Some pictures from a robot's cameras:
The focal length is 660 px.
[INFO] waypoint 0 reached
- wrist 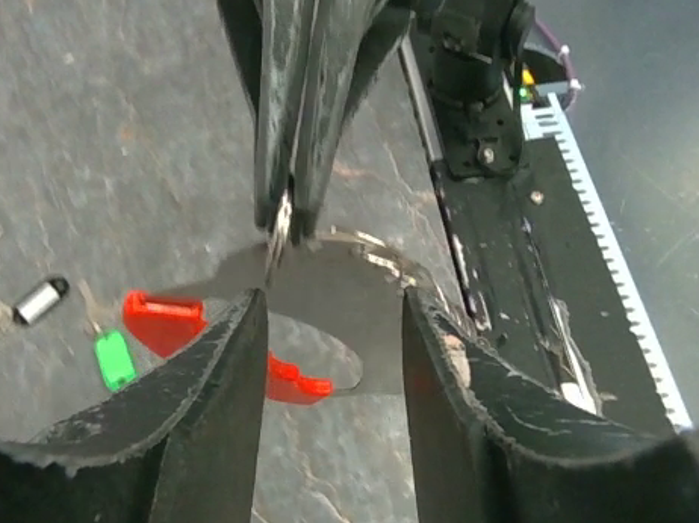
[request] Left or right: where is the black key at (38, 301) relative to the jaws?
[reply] Left.
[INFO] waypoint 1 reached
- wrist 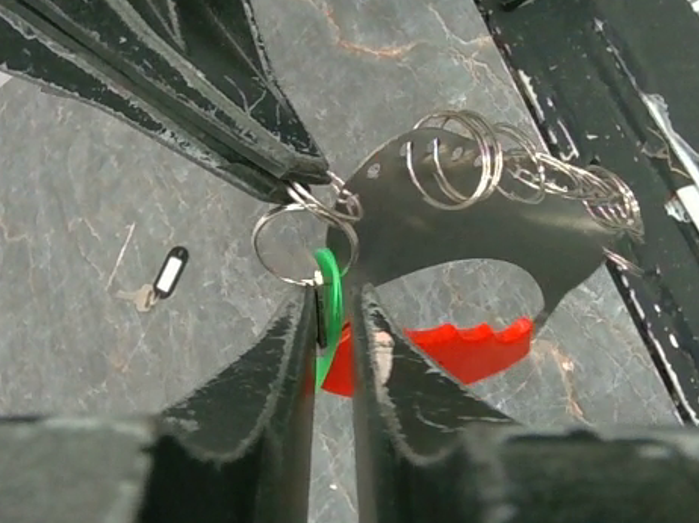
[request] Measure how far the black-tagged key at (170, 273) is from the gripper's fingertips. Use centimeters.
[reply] 45 cm.
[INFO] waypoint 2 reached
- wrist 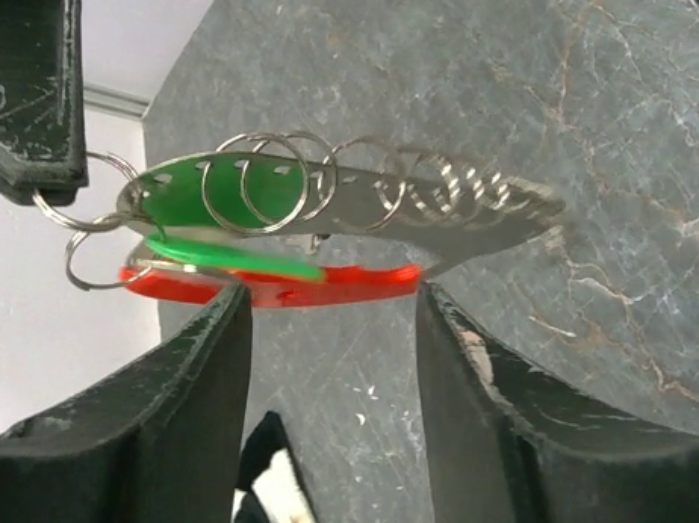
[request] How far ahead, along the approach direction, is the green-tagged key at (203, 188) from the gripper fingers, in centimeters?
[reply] 2 cm.
